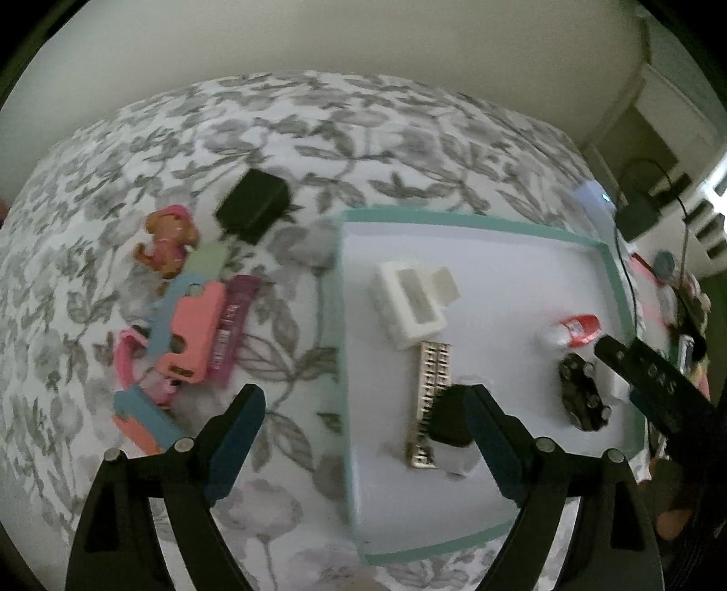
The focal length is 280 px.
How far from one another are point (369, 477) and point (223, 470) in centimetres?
10.9

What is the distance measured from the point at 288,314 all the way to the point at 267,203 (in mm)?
81

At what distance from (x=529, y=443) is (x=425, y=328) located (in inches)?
3.71

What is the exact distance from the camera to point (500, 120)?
303 mm

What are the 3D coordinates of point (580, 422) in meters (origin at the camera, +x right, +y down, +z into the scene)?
(0.168, 0.085, 0.155)

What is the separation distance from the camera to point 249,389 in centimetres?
9.9

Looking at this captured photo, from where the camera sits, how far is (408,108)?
0.277 m

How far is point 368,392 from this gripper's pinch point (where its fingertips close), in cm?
4.0

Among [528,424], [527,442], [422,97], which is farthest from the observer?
[422,97]

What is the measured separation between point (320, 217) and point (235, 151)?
5.15 inches

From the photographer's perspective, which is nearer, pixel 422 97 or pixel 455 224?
pixel 455 224

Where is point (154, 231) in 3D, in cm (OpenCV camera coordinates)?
(-15.2, -6.0, 15.7)

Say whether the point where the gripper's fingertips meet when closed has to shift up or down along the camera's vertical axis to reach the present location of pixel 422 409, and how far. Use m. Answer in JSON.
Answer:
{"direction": "down", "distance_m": 0.021}

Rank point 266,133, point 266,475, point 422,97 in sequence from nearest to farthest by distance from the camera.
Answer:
1. point 266,475
2. point 266,133
3. point 422,97

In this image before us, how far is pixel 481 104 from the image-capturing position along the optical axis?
0.312 m

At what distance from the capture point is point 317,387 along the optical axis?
0.169 meters

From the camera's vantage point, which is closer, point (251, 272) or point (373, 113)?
point (251, 272)

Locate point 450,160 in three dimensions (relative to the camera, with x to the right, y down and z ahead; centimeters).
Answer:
(9.1, -15.8, 24.9)

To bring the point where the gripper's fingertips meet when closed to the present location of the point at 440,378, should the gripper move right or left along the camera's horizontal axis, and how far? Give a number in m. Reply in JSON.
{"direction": "right", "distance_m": 0.047}

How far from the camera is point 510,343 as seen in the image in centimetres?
18.8

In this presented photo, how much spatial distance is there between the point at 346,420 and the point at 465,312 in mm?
112

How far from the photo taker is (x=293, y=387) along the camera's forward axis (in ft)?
0.550

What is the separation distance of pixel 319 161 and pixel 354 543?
0.305 metres

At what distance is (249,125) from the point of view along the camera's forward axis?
0.244 metres

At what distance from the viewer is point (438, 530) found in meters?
0.141

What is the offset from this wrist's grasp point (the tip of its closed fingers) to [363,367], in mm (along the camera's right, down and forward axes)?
(1, -1, 42)

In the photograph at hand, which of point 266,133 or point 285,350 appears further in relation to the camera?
point 266,133
